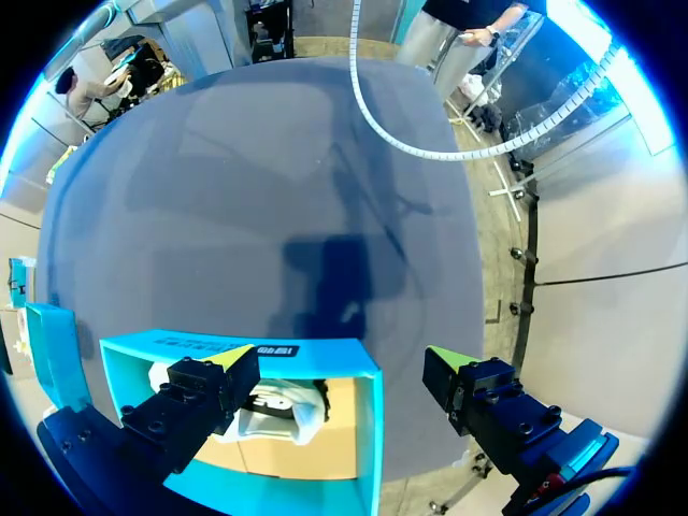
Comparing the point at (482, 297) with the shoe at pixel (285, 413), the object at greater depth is the point at (482, 297).
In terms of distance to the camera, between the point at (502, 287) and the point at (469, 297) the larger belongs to the point at (502, 287).
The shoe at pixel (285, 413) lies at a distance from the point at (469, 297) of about 34.4 cm.
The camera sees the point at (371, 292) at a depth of 33.7 cm.
